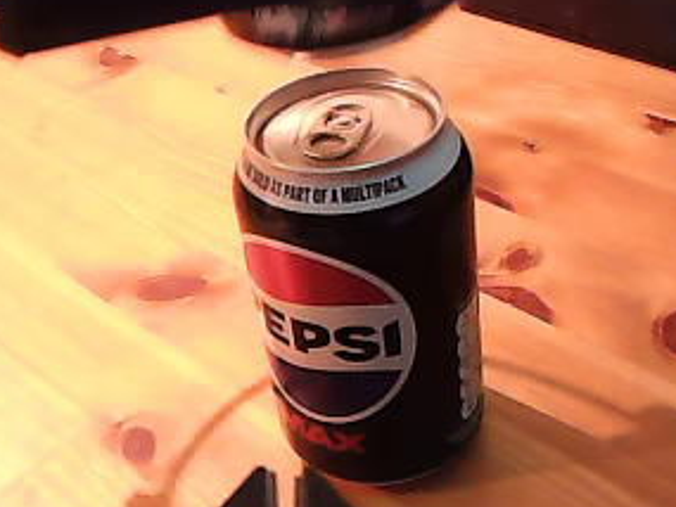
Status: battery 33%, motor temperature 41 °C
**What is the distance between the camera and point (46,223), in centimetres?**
47.1

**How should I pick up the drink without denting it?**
Grip its sides gently, keeping it upright.

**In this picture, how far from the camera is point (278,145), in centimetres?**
27.6

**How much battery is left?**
33%

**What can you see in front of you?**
I can see a Pepsi Max can on a knotty wooden surface, black gripper tips, and some dark objects at the top edge.

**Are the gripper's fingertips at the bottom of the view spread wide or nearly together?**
They look nearly together, with only a narrow gap between them.

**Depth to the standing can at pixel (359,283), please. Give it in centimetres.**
27.2

